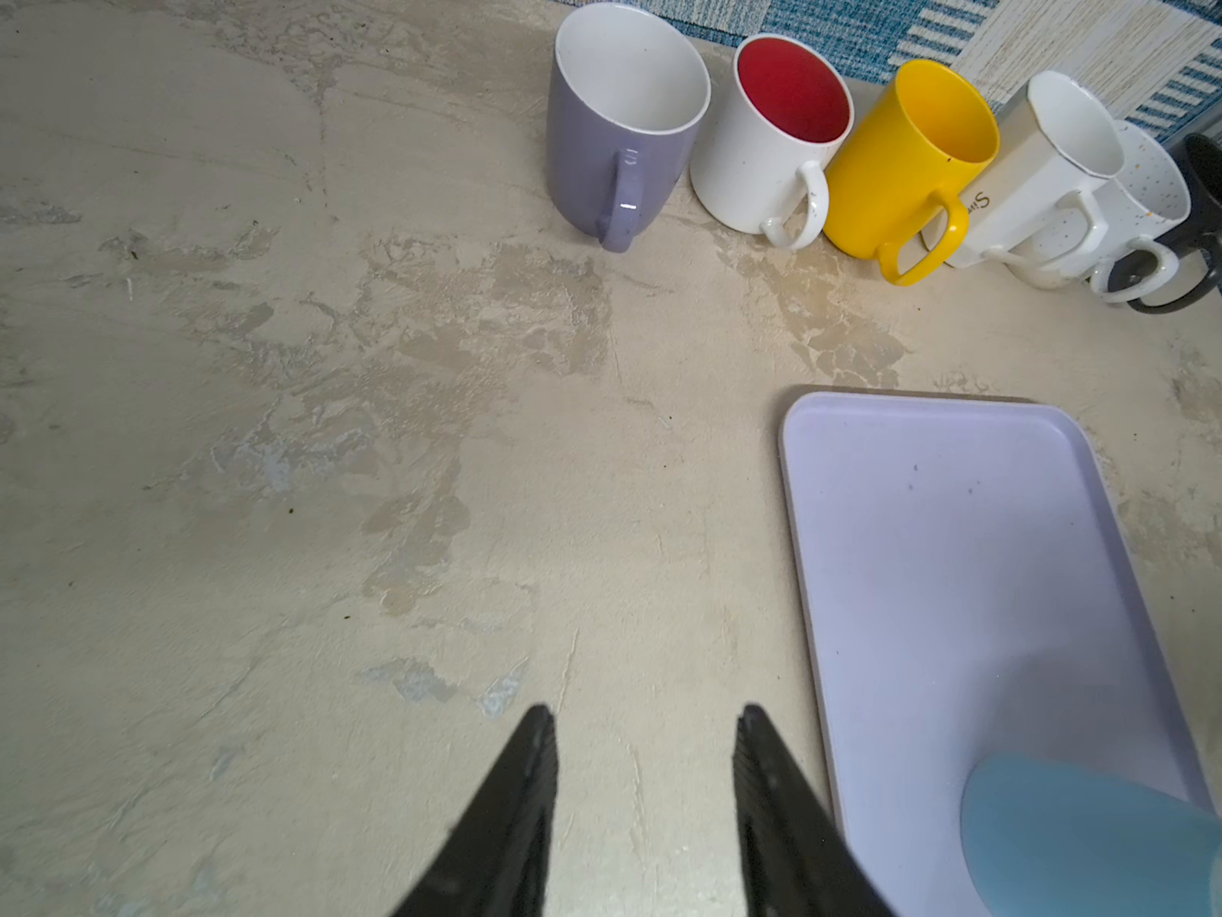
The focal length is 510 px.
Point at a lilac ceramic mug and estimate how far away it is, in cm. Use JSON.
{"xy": [632, 81], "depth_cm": 31.9}
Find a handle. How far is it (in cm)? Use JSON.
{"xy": [810, 170], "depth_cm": 31.4}
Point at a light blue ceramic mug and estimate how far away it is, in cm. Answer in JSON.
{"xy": [1080, 845], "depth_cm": 23.4}
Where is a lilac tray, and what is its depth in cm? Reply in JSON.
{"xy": [983, 641], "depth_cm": 32.4}
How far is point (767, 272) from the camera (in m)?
0.37
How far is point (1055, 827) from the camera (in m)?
0.25
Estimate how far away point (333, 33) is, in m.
0.33
